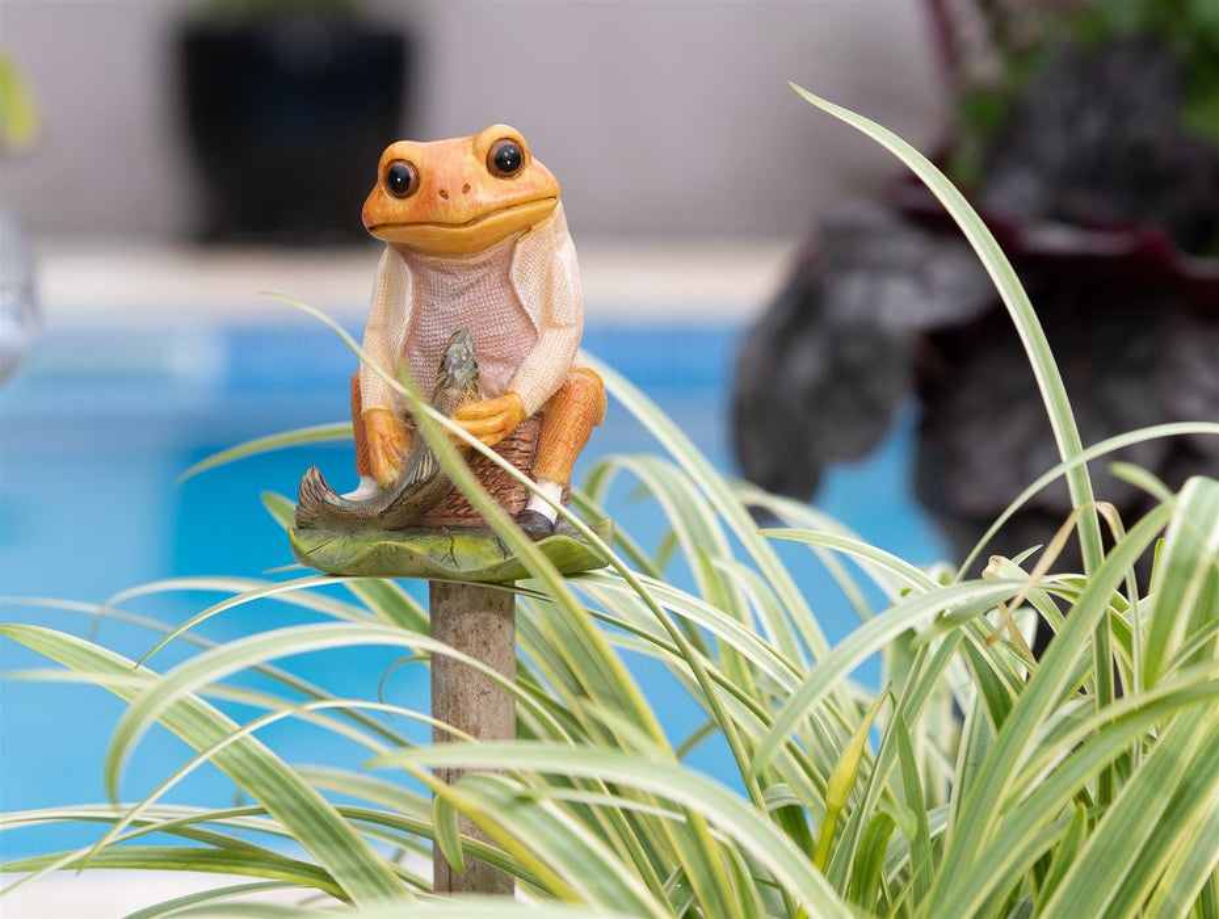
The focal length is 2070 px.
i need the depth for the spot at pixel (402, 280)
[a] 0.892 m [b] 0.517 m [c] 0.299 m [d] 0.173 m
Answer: [b]
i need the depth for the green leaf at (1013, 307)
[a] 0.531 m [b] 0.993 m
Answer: [a]
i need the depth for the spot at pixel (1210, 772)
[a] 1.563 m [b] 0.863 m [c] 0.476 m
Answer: [c]
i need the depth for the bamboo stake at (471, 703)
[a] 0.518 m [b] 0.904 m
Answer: [a]
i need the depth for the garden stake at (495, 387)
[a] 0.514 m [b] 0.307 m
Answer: [a]
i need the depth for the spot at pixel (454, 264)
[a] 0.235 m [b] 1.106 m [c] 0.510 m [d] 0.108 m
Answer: [c]
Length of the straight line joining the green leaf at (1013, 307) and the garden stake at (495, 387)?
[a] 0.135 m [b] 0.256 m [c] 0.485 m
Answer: [a]
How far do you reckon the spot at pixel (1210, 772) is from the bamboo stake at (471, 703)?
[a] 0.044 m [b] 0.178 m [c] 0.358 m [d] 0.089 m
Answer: [b]
